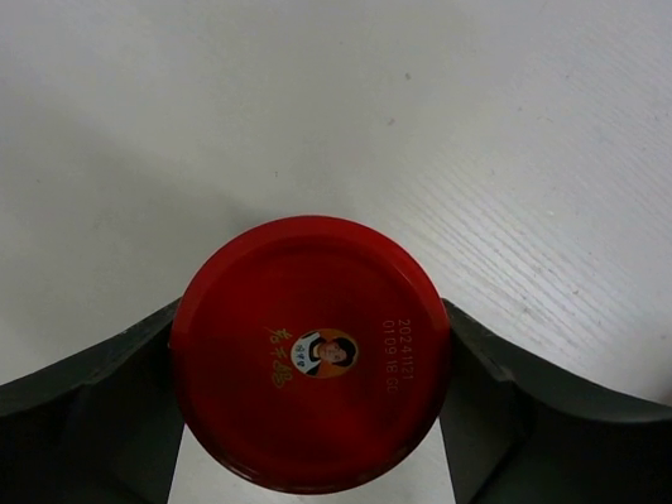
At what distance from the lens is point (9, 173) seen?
236 mm

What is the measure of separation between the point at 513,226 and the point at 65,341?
23.3cm

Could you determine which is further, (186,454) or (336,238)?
(186,454)

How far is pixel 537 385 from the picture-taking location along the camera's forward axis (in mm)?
82

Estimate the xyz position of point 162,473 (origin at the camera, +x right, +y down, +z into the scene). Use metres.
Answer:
(-0.040, 0.051, 0.113)

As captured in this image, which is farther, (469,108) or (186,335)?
(469,108)

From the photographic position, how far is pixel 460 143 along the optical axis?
249 mm

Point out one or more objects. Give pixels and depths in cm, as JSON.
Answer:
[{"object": "desk", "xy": [440, 96], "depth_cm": 24.8}, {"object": "red-lidded jar", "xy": [313, 368], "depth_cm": 11.5}]

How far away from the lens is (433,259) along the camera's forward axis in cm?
25.1

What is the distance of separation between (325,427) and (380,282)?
36mm

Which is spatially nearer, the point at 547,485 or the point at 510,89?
the point at 547,485

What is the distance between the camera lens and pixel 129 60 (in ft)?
0.779

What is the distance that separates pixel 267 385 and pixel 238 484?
166 millimetres

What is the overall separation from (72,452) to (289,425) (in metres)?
0.052

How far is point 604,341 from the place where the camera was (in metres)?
0.259

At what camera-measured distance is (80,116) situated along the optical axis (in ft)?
0.778

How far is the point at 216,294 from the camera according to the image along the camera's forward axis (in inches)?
4.41

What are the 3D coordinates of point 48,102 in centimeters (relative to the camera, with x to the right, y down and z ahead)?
(-14.0, -7.3, 23.6)
